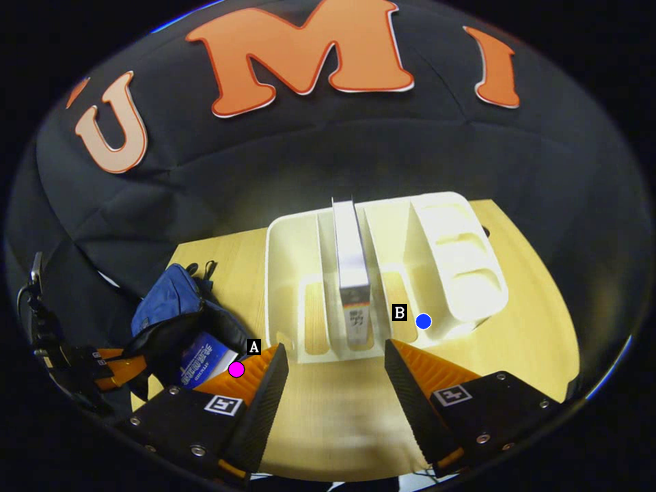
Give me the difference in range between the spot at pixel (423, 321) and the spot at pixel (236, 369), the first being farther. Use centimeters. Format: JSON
{"answer_cm": 24.0}
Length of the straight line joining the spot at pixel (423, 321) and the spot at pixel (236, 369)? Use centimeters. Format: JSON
{"answer_cm": 33.4}
